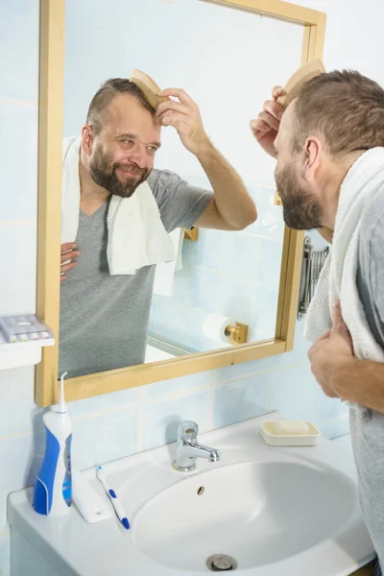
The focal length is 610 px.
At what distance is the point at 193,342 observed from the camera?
141cm

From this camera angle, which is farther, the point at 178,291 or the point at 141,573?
the point at 178,291

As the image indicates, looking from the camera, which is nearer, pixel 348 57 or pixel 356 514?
pixel 356 514

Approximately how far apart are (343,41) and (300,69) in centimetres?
29

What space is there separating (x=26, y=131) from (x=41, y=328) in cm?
34

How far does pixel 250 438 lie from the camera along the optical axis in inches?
60.0

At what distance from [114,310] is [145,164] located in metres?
0.30

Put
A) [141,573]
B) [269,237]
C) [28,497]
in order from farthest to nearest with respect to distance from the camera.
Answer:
[269,237] > [28,497] > [141,573]

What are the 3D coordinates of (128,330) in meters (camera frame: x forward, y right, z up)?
(1.28, -0.13, -0.09)

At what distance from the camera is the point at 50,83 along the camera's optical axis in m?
1.04

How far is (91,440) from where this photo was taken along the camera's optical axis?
1294 mm

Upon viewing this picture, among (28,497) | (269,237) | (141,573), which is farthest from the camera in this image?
(269,237)

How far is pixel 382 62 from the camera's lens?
1.71 m

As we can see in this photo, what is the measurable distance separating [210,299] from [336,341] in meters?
0.43

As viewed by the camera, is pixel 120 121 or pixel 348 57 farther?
pixel 348 57

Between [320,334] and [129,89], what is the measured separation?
608 millimetres

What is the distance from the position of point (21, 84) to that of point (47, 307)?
1.28ft

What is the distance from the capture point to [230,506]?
1.41 meters

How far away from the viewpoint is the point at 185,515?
4.37ft

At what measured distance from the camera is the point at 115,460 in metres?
1.34

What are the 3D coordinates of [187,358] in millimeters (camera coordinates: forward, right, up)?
(1401, -10, -161)

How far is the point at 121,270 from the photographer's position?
1248mm

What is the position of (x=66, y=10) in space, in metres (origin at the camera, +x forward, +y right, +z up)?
(1.06, -0.22, 0.48)
